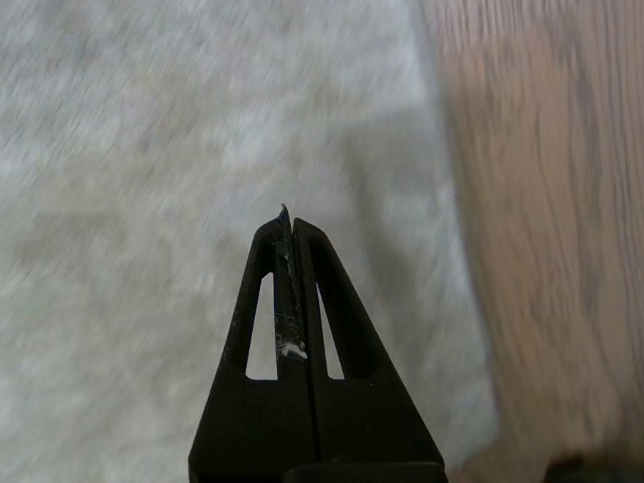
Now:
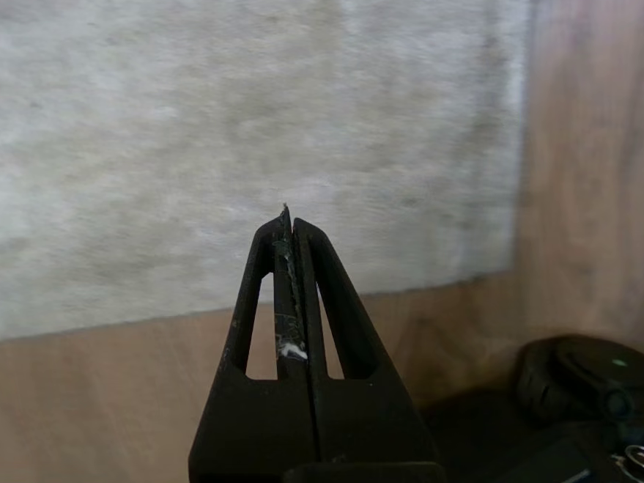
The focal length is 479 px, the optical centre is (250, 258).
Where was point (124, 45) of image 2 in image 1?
[4, 350]
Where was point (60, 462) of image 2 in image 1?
out of view
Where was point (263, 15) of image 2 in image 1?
[157, 280]
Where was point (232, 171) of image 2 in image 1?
[172, 434]
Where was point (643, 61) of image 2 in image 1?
[573, 205]
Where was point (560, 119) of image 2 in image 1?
[507, 278]
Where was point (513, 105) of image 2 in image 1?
[457, 285]
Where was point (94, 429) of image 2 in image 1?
out of view
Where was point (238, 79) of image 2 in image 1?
[149, 347]
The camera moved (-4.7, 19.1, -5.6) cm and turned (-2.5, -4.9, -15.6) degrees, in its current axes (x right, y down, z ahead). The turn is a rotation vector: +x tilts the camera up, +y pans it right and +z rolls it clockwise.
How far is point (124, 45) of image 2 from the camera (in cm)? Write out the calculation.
Same point in image 1: (4, 350)
Lens distortion: small
Corrected for the turn = (4, 350) rotated by (2.5, 4.9, 15.6) degrees = (42, 265)
Parallax in y = 265 - 45 = 220 px
Pixels from centre = 265 - 258 = 7 px
Depth = (focal length × move down - pixels from centre × move ahead) / parallax = (479 × 19.1 - 7 × (-5.6)) / 220 = (9148.9 - (-39.2)) / 220 = 9188.1 / 220 = 41.8 cm
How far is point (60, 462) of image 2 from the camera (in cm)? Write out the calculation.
Same point in image 1: out of view, so can't triangulate
Depth ≈ 64.0 cm
